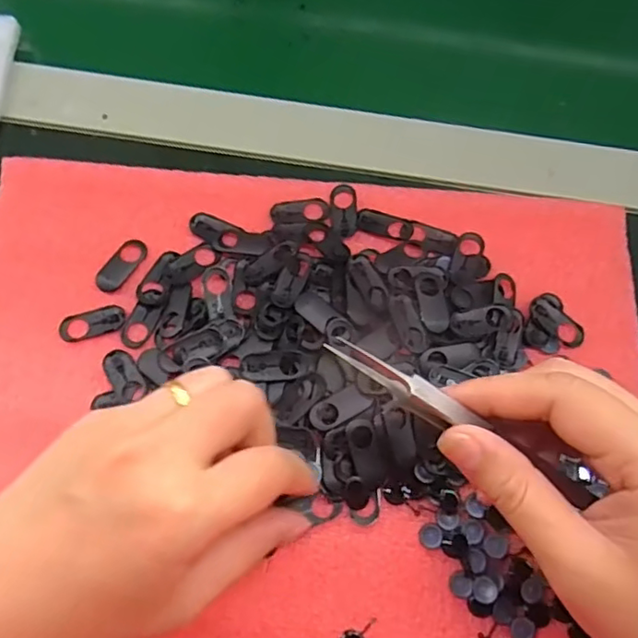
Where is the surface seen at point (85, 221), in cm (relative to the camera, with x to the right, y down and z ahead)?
(-12.3, -5.1, 31.5)

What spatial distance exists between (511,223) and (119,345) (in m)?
0.215

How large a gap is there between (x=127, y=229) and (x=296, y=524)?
17.5 centimetres

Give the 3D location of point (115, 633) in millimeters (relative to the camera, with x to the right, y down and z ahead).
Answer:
(-64, 99, 189)

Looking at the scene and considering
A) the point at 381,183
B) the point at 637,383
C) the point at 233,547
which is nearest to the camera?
the point at 233,547

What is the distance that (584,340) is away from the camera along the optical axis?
0.306m

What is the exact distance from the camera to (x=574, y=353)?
0.994ft

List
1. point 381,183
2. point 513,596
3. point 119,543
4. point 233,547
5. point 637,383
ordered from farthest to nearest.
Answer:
point 381,183, point 637,383, point 513,596, point 233,547, point 119,543

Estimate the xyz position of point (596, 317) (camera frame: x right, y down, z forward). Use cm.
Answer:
(14.4, -0.1, 31.2)

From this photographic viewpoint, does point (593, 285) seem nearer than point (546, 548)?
No

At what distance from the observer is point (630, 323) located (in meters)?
0.313

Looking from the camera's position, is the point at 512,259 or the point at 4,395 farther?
the point at 512,259

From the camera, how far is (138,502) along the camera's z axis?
0.589 ft

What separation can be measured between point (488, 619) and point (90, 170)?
0.297m

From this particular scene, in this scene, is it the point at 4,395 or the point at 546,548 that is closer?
the point at 546,548

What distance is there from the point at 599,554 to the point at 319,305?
0.158m

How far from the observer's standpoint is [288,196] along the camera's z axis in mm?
326

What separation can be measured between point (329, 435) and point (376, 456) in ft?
0.080

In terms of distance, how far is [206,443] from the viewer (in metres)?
0.203

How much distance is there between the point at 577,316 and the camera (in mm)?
311

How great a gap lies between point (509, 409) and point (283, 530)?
99 millimetres

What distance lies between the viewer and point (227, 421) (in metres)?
0.211

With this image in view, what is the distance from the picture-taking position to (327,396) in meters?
0.282
